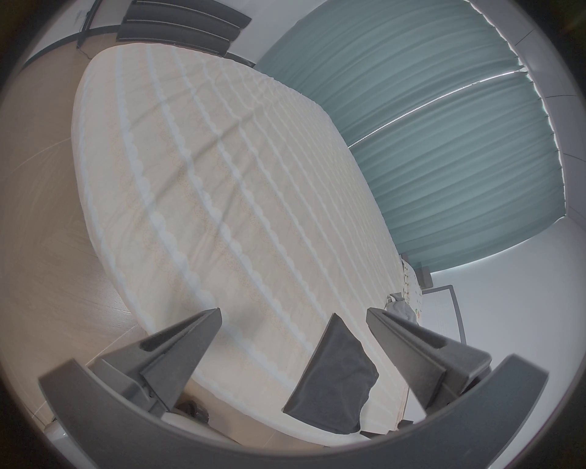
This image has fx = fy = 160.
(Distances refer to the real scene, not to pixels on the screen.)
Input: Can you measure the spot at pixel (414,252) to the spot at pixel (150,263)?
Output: The actual distance between the spot at pixel (414,252) and the spot at pixel (150,263) is close to 84.1 inches.
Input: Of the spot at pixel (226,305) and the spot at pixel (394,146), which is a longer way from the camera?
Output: Depth comparison of the spot at pixel (226,305) and the spot at pixel (394,146): the farther is the spot at pixel (394,146).
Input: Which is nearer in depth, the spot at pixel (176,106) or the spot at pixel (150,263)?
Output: Weighing the spot at pixel (176,106) against the spot at pixel (150,263) for camera distance, the nearer is the spot at pixel (150,263).
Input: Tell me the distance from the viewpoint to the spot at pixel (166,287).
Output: The camera is separated from the spot at pixel (166,287) by 5.7 inches.
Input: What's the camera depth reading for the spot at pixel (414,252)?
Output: The spot at pixel (414,252) has a depth from the camera of 61.4 inches.
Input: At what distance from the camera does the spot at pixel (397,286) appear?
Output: As far as I can tell, the spot at pixel (397,286) is 35.9 inches from the camera.
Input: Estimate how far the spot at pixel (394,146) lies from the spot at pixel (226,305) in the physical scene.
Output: The distance from the spot at pixel (226,305) to the spot at pixel (394,146) is 69.1 inches.
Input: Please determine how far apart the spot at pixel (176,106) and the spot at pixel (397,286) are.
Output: The straight-line distance between the spot at pixel (176,106) and the spot at pixel (397,286) is 51.1 inches.
